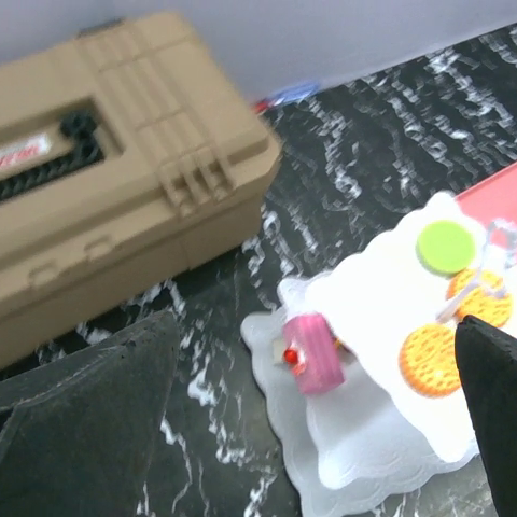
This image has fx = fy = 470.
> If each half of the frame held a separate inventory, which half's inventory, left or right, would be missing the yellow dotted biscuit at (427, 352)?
left
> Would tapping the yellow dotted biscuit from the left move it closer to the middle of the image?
no
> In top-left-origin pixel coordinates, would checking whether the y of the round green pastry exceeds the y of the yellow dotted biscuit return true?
no
